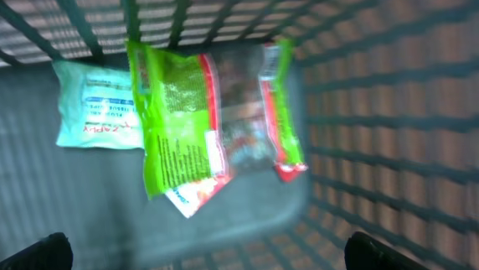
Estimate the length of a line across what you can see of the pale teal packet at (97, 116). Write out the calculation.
Actual span: about 7.4 cm
Opposite edges: (96, 66), (99, 147)
Span in pixels = sqrt((99 - 96)^2 + (147 - 66)^2) = 81 px
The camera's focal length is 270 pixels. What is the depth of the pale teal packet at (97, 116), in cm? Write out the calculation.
Depth = focal length * actual span / span in pixels = 270 * 7.4 / 81 = 24.7 cm
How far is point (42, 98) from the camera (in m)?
0.265
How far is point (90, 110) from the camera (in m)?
0.247
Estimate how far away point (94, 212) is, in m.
0.290
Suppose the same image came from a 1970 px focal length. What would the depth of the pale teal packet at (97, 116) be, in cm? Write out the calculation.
Depth = focal length * actual span / span in pixels = 1970 * 7.4 / 81 = 180.0 cm
